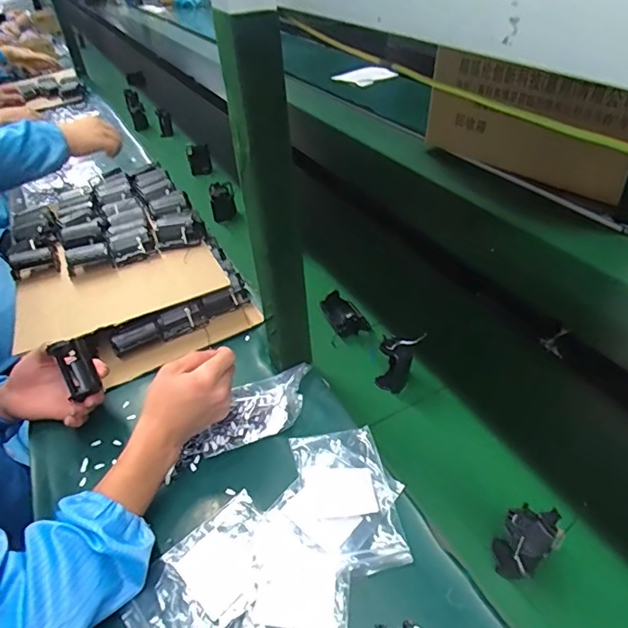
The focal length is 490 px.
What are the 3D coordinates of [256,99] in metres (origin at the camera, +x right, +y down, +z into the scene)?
(-0.049, -0.181, 0.418)

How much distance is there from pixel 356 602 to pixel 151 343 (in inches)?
17.26

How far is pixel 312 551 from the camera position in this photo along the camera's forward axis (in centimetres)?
45.9

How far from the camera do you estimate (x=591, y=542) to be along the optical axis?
470 millimetres

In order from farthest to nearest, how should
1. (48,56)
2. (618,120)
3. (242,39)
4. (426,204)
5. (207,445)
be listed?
(48,56) > (426,204) > (618,120) > (207,445) > (242,39)

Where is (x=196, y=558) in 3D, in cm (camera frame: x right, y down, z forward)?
(-11.4, 23.7, 46.7)

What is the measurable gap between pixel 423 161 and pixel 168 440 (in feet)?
3.287

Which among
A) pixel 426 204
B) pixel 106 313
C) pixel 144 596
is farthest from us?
pixel 426 204

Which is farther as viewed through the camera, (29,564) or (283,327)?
(283,327)

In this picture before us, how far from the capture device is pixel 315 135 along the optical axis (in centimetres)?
116.2

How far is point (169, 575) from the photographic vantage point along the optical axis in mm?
457

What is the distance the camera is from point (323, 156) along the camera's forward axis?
1.192m

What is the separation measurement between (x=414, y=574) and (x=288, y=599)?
116mm

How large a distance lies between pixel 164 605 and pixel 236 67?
0.473 m

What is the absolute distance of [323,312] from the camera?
716 mm

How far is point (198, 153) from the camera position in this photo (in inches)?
44.59

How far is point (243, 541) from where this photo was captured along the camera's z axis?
47.4 cm

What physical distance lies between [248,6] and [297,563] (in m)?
0.473

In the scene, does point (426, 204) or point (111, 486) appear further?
point (426, 204)

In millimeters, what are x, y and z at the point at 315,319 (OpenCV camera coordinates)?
(3, 9, 704)

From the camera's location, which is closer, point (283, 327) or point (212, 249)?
point (283, 327)

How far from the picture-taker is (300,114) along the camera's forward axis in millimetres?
1117

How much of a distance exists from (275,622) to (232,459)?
17.7 cm
